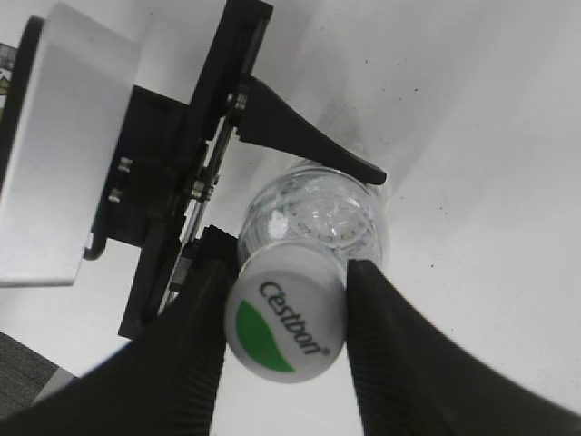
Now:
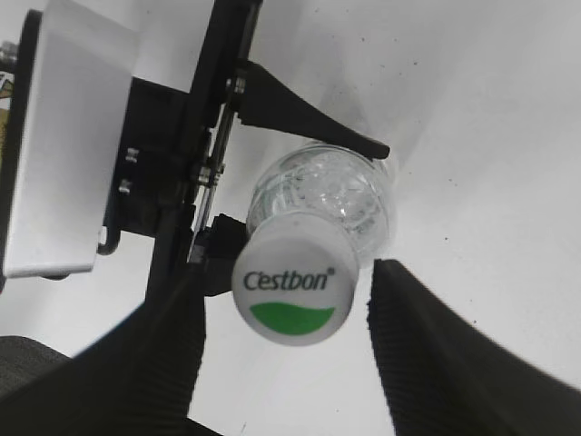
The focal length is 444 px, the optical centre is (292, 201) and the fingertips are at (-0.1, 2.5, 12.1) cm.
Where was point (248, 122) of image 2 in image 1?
[246, 139]
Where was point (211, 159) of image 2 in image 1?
[206, 172]
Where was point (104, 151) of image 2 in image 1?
[96, 163]
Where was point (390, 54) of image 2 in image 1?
[392, 78]
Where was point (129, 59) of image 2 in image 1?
[129, 73]
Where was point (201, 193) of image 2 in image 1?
[192, 204]
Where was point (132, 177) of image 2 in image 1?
[124, 187]
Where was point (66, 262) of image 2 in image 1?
[48, 275]
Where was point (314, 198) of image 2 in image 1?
[306, 215]
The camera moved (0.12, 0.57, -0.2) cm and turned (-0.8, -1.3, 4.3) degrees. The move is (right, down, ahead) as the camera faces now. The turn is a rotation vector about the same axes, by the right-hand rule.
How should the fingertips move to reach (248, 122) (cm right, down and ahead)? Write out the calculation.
In image 1: (246, 139)
Lens distortion: small
Corrected for the turn = (246, 139) rotated by (0.8, 1.3, -4.3) degrees = (251, 136)
Parallax in y = 136 - 122 = 14 px
Pixels from centre = 136 - 201 = -65 px
Depth = (focal length × move down - pixels from centre × move ahead) / parallax = (444 × 0.57 - (-65) × (-0.2)) / 14 = (253.08 - 13) / 14 = 240.08 / 14 = 17.1 cm
Right of the camera = (x - centre x) × depth / focal length = (248 - 292) × 17.1 / 444 = -1.7 cm
Down from the camera = (y - centre y) × depth / focal length = (122 - 201) × 17.1 / 444 = -3.0 cm
From the fingertips = (right, down, depth) - fingertips = (-1.7, -3.0, 17.1) - (-0.1, 2.5, 12.1) = (-1.6, -5.5, 5.0) cm
Would closing now pinch that exact spot? no
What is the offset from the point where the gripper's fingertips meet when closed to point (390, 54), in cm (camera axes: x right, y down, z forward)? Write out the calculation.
In image 1: (392, 78)
Lens distortion: small
Corrected for the turn = (392, 78) rotated by (0.8, 1.3, -4.3) degrees = (393, 63)
Parallax in y = 63 - 54 = 9 px, too small to triangulate
Estimated depth ≈ 25.3 cm
Right of the camera = (x - centre x) × depth / focal length = (390 - 292) × 25.3 / 444 = 5.6 cm
Down from the camera = (y - centre y) × depth / focal length = (54 - 201) × 25.3 / 444 = -8.4 cm
From the fingertips = (right, down, depth) - fingertips = (5.6, -8.4, 25.3) - (-0.1, 2.5, 12.1) = (5.7, -10.9, 13.2) cm
Would closing now pinch that exact spot? no
